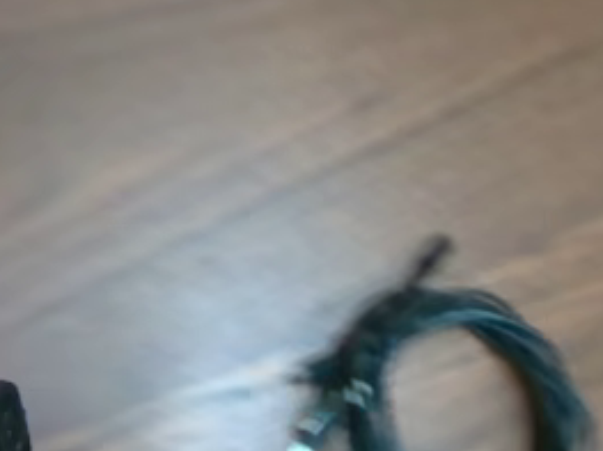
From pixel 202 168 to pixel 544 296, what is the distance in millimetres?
207

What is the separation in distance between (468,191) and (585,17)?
0.572 ft

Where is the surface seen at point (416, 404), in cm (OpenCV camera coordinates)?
(6.0, 9.2, 39.0)

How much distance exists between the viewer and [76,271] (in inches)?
14.93

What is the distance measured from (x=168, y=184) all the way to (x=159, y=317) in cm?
7.0

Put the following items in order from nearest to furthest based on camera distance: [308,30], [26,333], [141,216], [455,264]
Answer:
[26,333] < [141,216] < [455,264] < [308,30]

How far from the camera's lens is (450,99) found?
453 mm

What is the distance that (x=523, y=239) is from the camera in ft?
1.418

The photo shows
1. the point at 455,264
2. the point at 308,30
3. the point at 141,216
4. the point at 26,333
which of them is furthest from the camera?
the point at 308,30

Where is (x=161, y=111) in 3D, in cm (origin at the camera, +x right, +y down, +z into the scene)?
(-7.5, -6.3, 41.3)

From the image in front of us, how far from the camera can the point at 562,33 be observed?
1.605 ft

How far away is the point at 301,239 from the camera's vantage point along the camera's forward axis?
406 millimetres

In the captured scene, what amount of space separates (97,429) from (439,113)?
0.254m

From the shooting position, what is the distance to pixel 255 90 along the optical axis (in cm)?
42.9

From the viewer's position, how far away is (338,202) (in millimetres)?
417

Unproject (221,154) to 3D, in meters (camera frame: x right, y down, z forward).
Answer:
(-0.042, -0.039, 0.412)

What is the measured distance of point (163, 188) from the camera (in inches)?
15.75

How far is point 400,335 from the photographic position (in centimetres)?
38.8

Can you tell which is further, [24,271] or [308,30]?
[308,30]

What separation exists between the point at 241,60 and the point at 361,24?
8.1 cm

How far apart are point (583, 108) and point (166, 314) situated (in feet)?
0.962

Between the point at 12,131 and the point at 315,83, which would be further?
the point at 315,83

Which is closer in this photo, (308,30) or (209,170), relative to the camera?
(209,170)
